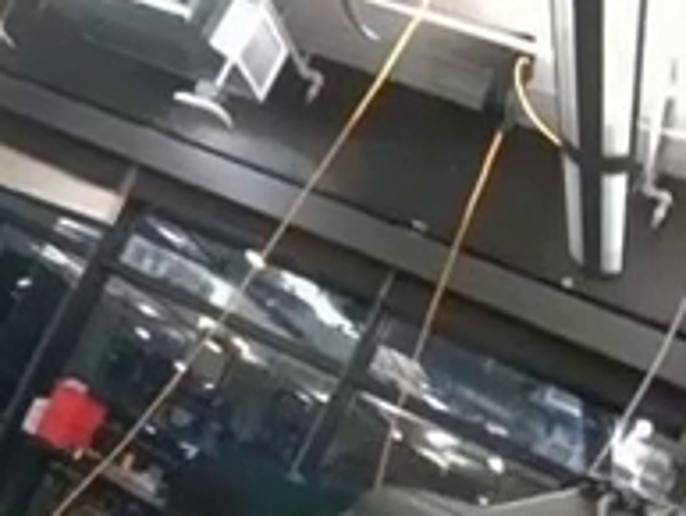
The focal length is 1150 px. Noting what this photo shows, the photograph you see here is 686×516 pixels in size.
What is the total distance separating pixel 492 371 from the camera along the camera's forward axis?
4700 millimetres

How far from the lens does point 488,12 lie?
451.0 centimetres

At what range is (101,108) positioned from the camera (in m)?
5.169

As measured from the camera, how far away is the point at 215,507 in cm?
461.3

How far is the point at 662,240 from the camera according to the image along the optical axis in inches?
187.59

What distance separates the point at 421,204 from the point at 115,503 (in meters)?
1.764

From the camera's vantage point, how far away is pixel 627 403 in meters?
4.611

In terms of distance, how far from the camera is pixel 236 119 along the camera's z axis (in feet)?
16.746

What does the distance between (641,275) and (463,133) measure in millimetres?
899

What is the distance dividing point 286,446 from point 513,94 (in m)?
1.671

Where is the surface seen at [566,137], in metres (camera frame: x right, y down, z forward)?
(0.588, -0.321, 3.431)

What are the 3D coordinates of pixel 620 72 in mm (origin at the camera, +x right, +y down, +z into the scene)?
(635, -430, 3024)

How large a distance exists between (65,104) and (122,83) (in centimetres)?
27.7

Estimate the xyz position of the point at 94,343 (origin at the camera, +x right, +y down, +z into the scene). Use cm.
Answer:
(-106.9, 36.2, 486.6)

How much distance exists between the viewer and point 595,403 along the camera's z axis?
4624mm

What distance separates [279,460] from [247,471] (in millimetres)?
136

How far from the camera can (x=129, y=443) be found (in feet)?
15.475
